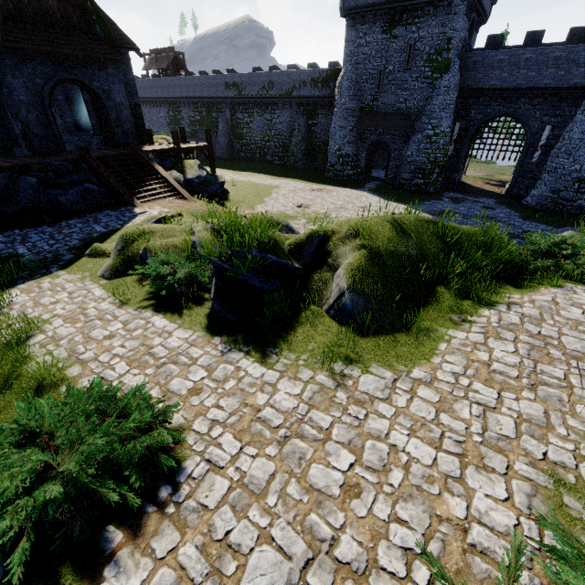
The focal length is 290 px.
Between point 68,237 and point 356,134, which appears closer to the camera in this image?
point 68,237

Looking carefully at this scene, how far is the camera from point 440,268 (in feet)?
24.2

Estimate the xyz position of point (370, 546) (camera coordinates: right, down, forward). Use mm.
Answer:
(795, 2581, 2977)

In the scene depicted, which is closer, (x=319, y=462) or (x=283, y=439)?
(x=319, y=462)

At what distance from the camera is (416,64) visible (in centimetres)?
2533

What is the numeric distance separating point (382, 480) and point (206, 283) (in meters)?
5.98

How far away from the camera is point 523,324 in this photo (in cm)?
578

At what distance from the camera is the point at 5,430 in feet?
10.7

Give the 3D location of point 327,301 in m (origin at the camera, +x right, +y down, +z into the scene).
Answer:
(0.79, 0.19, 6.55)

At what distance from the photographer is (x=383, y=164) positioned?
37906 mm

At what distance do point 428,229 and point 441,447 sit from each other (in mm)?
6116

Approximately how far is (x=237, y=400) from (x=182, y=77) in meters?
53.0

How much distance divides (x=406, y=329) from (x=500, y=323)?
6.00ft

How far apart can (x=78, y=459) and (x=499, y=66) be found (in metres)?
35.7

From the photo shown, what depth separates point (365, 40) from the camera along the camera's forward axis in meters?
26.6

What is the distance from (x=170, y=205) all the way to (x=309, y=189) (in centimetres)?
1450

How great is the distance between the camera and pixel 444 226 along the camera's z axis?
866 centimetres

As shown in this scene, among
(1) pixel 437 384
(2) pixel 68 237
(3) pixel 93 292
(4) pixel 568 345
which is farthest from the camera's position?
(2) pixel 68 237

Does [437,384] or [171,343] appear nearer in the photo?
[437,384]

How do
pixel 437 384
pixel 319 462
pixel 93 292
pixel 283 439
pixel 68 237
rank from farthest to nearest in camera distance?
pixel 68 237 → pixel 93 292 → pixel 437 384 → pixel 283 439 → pixel 319 462

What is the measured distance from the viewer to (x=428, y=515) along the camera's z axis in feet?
10.4

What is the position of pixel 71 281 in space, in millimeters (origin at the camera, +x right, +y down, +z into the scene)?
(-6533, -311, 8656)

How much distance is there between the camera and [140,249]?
9.16 metres
